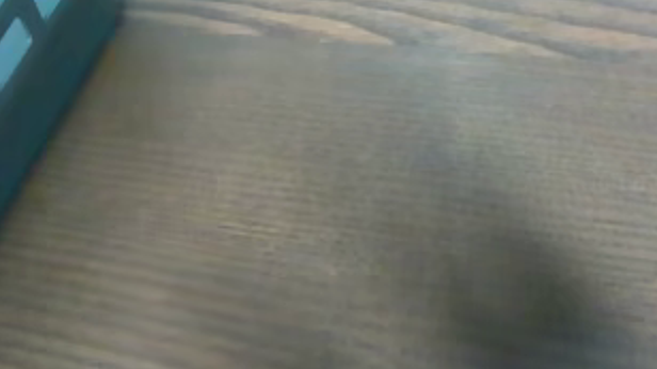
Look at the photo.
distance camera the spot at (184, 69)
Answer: About 12.0 in.
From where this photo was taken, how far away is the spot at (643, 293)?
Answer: About 8.7 in.
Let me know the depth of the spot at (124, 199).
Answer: About 10.6 in.
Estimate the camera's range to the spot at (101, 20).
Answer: About 12.1 in.
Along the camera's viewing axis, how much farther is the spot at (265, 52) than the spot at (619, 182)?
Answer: About 2.3 in.
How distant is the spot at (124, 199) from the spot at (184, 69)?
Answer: About 2.6 in.
